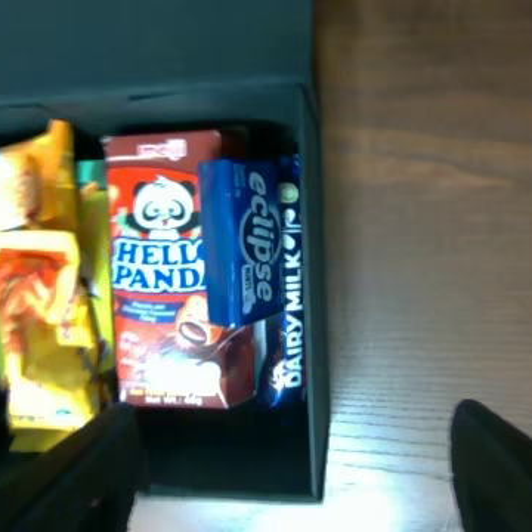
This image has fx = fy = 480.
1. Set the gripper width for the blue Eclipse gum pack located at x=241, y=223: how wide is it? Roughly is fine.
4cm
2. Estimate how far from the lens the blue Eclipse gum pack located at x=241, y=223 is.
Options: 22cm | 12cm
22cm
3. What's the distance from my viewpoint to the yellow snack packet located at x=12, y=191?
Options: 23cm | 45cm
23cm
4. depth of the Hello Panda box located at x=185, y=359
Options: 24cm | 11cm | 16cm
24cm
